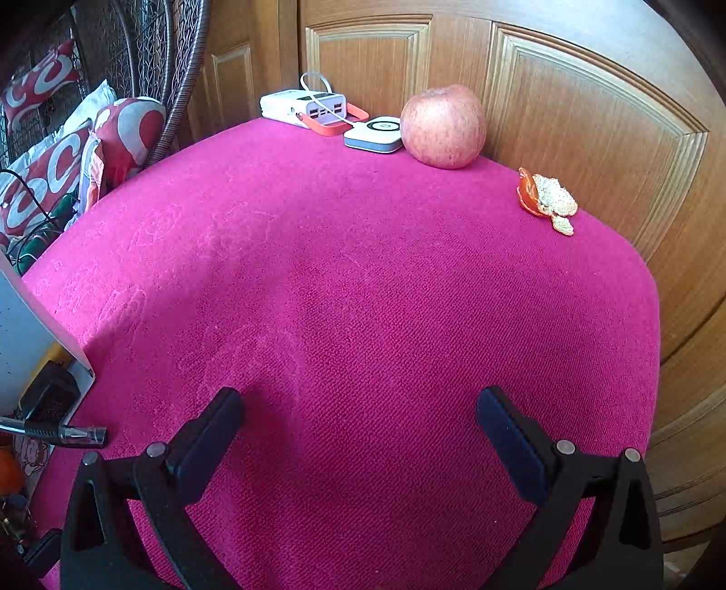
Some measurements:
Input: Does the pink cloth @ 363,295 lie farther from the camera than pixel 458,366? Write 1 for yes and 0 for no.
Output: 1
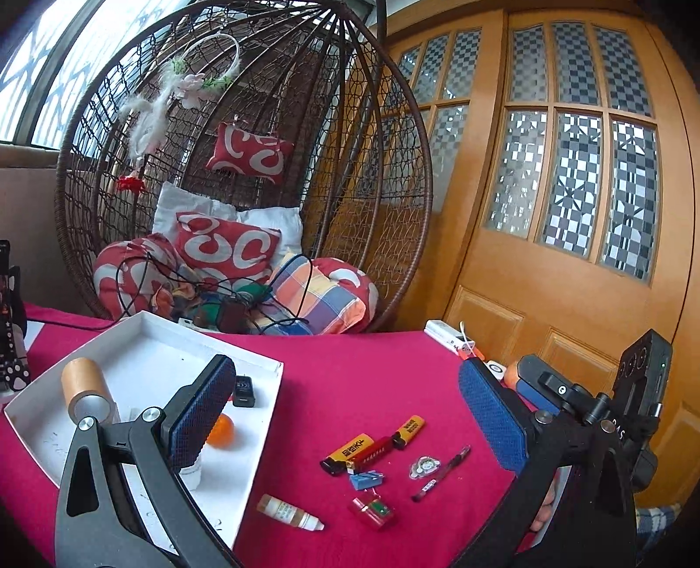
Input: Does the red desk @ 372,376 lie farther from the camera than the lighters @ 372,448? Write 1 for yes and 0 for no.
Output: 1
